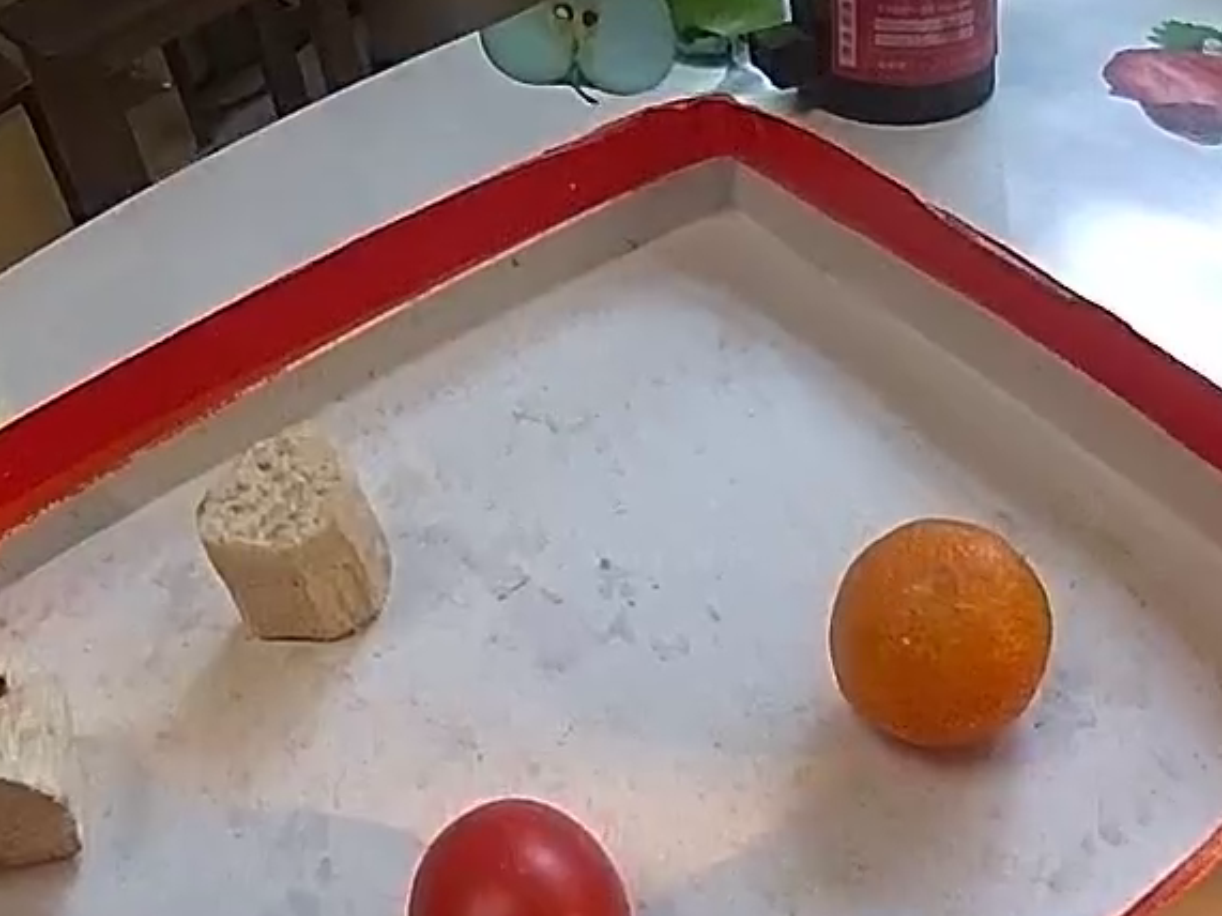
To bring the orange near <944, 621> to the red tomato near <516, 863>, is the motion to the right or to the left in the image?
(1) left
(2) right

1

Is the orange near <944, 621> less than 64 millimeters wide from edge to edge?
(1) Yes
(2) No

1

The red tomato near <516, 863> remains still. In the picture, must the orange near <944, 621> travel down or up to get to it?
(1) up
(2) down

2

